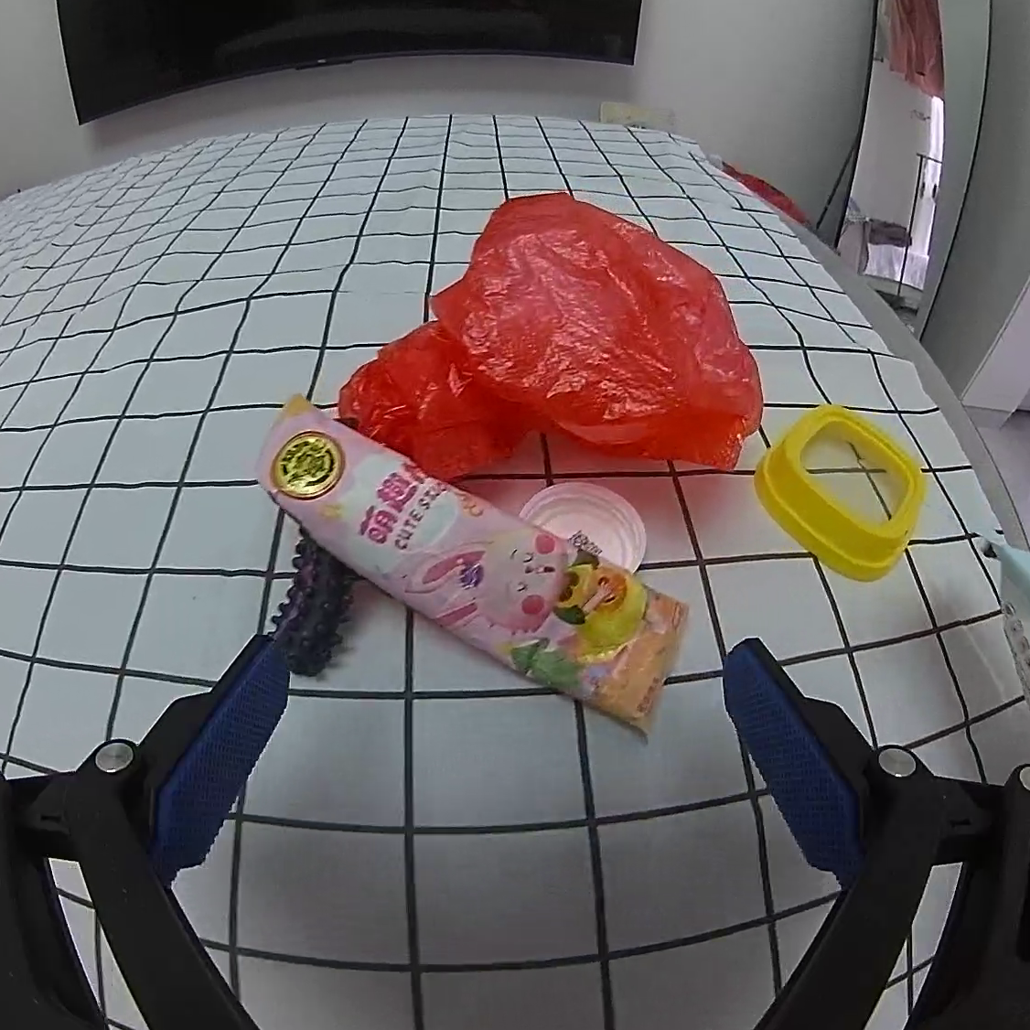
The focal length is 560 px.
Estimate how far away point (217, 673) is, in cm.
14.5
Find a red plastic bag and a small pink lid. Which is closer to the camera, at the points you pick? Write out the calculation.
Red plastic bag: at (581, 341), depth ≈ 13.1 cm
Small pink lid: at (585, 524), depth ≈ 17.6 cm
Comparison: 13.1 < 17.6
Closer to the camera: red plastic bag
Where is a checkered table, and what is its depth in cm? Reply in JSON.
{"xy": [50, 423], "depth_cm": 20.7}
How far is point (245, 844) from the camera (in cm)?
11.5
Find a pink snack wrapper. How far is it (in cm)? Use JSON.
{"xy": [471, 561], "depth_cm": 13.8}
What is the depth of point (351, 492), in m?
0.133
